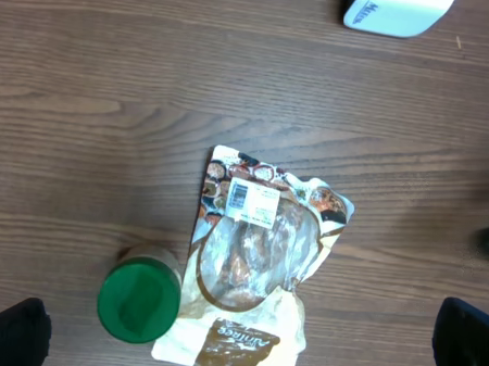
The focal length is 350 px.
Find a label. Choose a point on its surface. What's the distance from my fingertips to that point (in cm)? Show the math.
Where the fingertips would meet: at (220, 319), depth: about 9.5 cm
Label: at (254, 199), depth: about 34.3 cm
Forward = object depth - fingertip depth = 34.3 - 9.5 = 24.8 cm
Right of the fingertips: about 3.1 cm
Down from the fingertips: about -3.0 cm
Straight-line distance = sqrt(forward^2 + right^2 + down^2) = sqrt(24.8^2 + 3.1^2 + (-3.0)^2) = 25.2 cm
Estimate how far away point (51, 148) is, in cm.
34.9
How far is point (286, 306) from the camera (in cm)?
36.2
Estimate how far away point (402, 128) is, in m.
0.385
